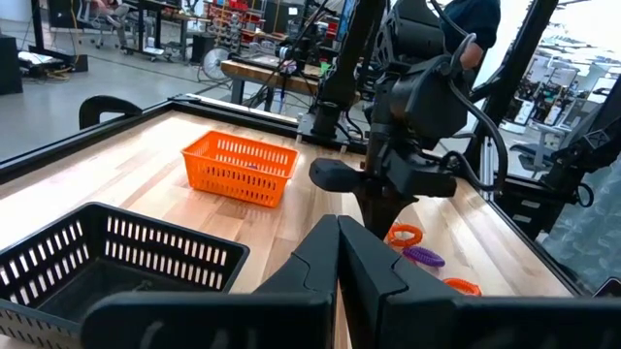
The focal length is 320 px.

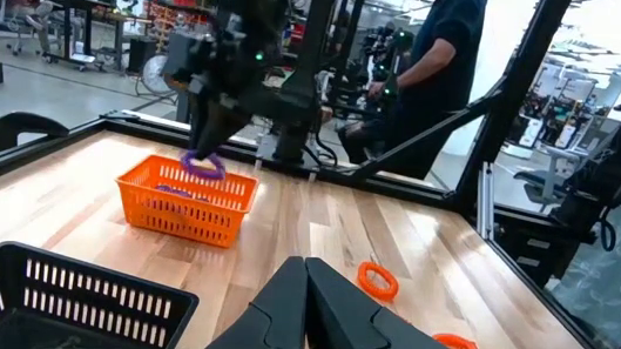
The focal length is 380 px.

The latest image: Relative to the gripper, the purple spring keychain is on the left.
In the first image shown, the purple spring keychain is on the right.
